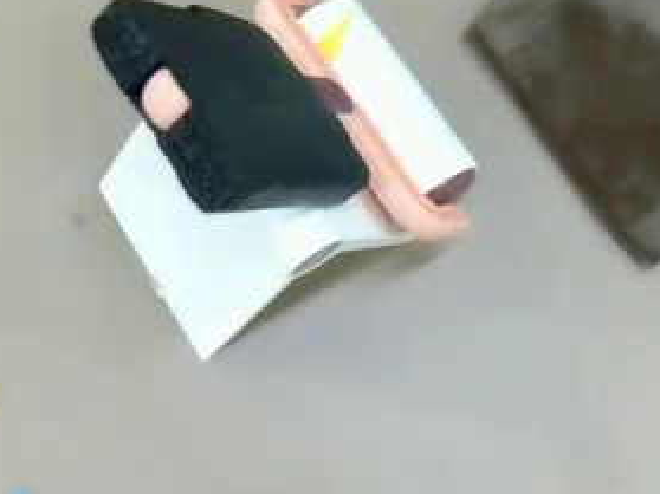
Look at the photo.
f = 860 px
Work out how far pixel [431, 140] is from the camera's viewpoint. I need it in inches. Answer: 14.4
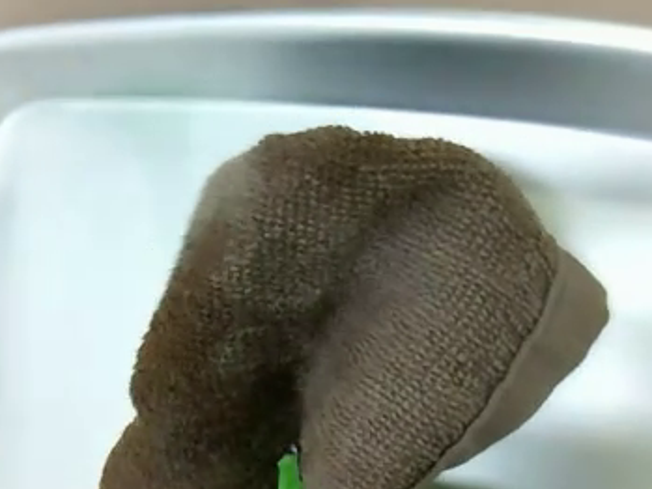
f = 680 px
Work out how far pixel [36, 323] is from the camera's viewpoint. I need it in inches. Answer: 7.7
